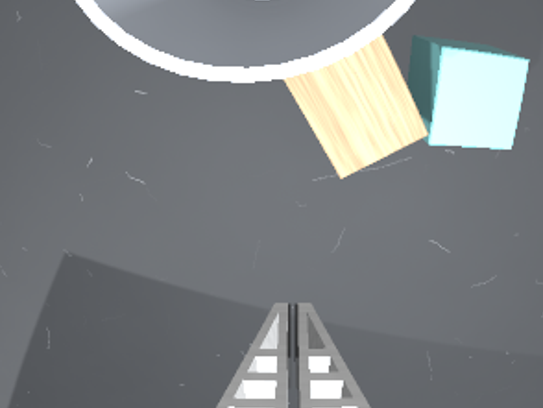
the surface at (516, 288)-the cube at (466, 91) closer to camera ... cube at (466, 91)
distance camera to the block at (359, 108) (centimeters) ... 15
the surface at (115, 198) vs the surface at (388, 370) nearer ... surface at (115, 198)
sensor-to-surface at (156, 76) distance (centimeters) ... 18
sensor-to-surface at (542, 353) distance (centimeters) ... 28
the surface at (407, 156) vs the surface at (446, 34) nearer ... surface at (446, 34)
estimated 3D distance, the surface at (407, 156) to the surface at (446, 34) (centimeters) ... 6
